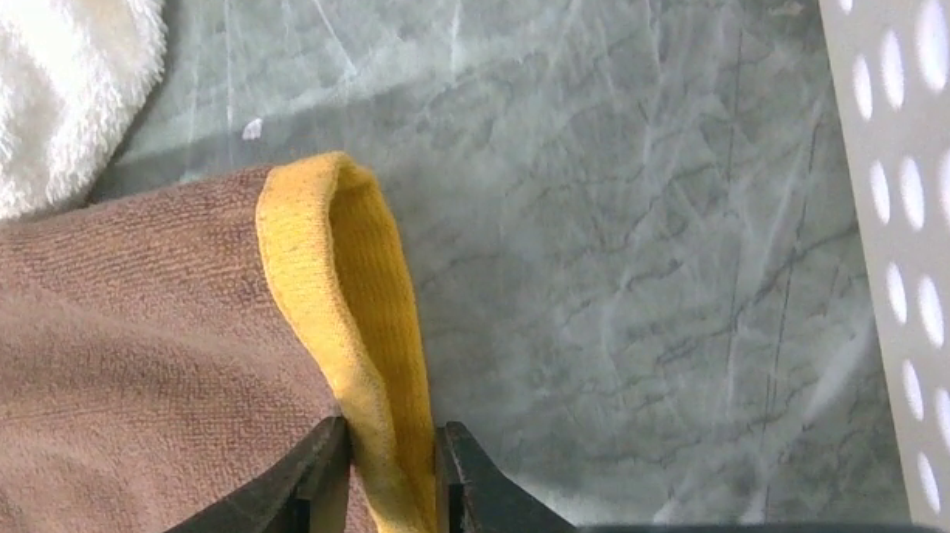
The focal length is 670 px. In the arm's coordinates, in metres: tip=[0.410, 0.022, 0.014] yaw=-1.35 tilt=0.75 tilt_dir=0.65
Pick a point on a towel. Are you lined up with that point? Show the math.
Towel: pixel (25, 389)
Where the gripper would land, going straight down: (392, 435)
Offset right in the image ≈ -0.103 m
Offset up in the image ≈ 0.003 m
Image right, in the arm's axes = (cos(yaw), sin(yaw)) = (cos(-1.35), sin(-1.35)) = (0.219, -0.976)
Image up, in the arm's axes = (-sin(yaw), cos(yaw)) = (0.976, 0.219)
Move = offset right · image right + offset up · image up = -0.103 · (0.219, -0.976) + 0.003 · (0.976, 0.219) = (-0.020, 0.101) m
Goal = tip + move = (0.410, 0.022) + (-0.020, 0.101) = (0.390, 0.123) m
Distance to move = √((-0.020)² + 0.101²) = 0.103 m
Lined up (within 0.02 m)? 0.103 ≥ 0.02, so no
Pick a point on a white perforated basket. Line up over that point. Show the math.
White perforated basket: pixel (946, 48)
Where the gripper would land, going straight down: (392, 435)
Offset right in the image ≈ 0.078 m
Offset up in the image ≈ 0.064 m
Image right, in the arm's axes = (cos(yaw), sin(yaw)) = (cos(-1.35), sin(-1.35)) = (0.219, -0.976)
Image up, in the arm's axes = (-sin(yaw), cos(yaw)) = (0.976, 0.219)
Move = offset right · image right + offset up · image up = 0.078 · (0.219, -0.976) + 0.064 · (0.976, 0.219) = (0.080, -0.062) m
Goal = tip + move = (0.410, 0.022) + (0.080, -0.062) = (0.490, -0.040) m
Distance to move = √(0.080² + (-0.062)²) = 0.101 m
Lined up before moving (within 0.02 m)? 0.101 ≥ 0.02, so no
